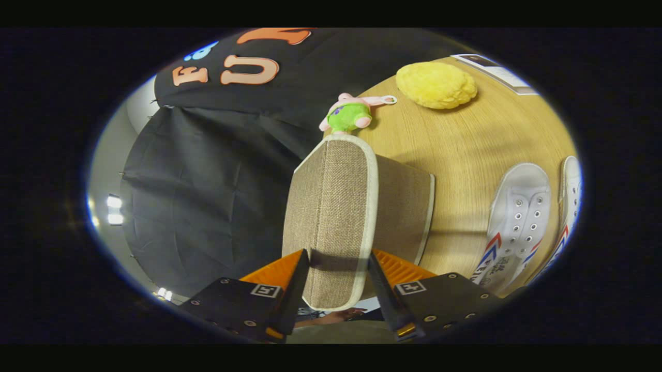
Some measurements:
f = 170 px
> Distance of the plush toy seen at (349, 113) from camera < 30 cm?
no
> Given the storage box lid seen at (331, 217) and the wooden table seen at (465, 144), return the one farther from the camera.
the wooden table
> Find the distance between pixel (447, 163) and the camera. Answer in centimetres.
approx. 24.4 cm
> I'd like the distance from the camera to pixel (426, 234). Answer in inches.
approx. 9.2 in
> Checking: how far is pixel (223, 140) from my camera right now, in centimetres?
approx. 75.1 cm
